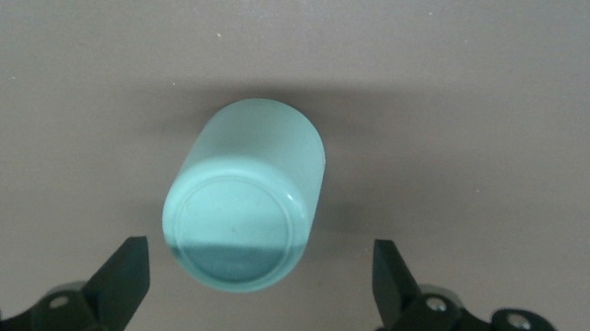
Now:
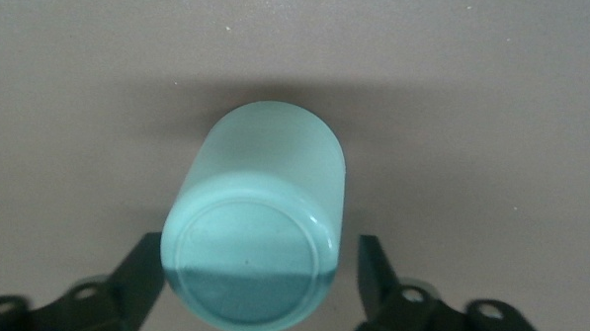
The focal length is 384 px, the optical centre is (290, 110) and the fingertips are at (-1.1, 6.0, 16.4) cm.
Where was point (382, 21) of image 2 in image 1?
[355, 26]
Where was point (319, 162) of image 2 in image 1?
[298, 149]
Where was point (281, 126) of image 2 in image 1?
[265, 119]
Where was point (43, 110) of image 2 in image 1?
[57, 110]
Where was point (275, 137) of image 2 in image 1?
[259, 129]
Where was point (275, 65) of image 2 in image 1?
[261, 67]
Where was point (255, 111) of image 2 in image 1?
[244, 106]
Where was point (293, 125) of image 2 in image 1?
[276, 119]
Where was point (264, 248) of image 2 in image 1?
[247, 218]
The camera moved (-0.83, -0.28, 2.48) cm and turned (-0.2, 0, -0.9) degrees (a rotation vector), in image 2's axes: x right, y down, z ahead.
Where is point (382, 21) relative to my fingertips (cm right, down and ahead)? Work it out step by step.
Same point in image 1: (355, 26)
Lens distortion: small
With the camera's turn undone = (355, 26) rotated by (0.2, 0, 0.9) degrees = (356, 26)
Shift in x = 356 - 382 = -26 px
Pixels from centre = 356 - 290 = 66 px
Depth = (focal length * move right - pixels from centre * move ahead) / shift = (384 * (-0.83) - 66 * 2.48) / (-26) = (-318.72 - 163.68) / (-26) = -482.4 / (-26) = 18.6 cm
Right of the camera = (x - centre x) * depth / focal length = (382 - 290) * 18.6 / 384 = 4.5 cm
Down from the camera = (y - centre y) * depth / focal length = (21 - 110) * 18.6 / 384 = -4.3 cm
Offset = (right, down, depth) - fingertips = (4.5, -4.3, 18.6) - (-1.1, 6.0, 16.4) = (5.6, -10.3, 2.2) cm
Between the fingers? no
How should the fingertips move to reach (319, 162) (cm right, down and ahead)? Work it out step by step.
Same point in image 1: (298, 149)
Lens distortion: small
With the camera's turn undone = (298, 149) rotated by (0.2, 0, 0.9) degrees = (297, 148)
Shift in x = 297 - 319 = -22 px
Pixels from centre = 297 - 290 = 7 px
Depth = (focal length * move right - pixels from centre * move ahead) / shift = (384 * (-0.83) - 7 * 2.48) / (-22) = (-318.72 - 17.36) / (-22) = -336.08 / (-22) = 15.3 cm
Right of the camera = (x - centre x) * depth / focal length = (319 - 290) * 15.3 / 384 = 1.2 cm
Down from the camera = (y - centre y) * depth / focal length = (162 - 110) * 15.3 / 384 = 2.1 cm
Offset = (right, down, depth) - fingertips = (1.2, 2.1, 15.3) - (-1.1, 6.0, 16.4) = (2.3, -3.9, -1.1) cm
Between the fingers? no
